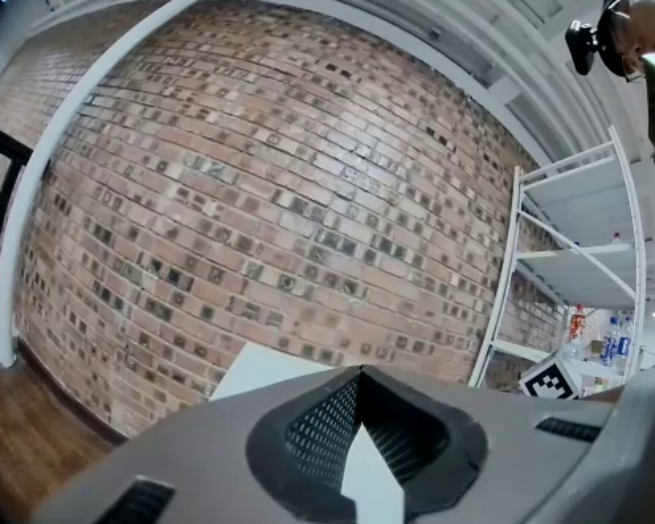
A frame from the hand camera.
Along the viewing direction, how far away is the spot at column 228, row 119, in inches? ~27.5 in
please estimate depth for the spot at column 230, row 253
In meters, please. ~0.636 m
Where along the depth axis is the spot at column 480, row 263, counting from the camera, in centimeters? ~75.6 cm
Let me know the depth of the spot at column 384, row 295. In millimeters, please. ~677 mm
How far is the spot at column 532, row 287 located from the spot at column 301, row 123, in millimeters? ~1643 mm
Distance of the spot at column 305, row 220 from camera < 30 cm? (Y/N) N
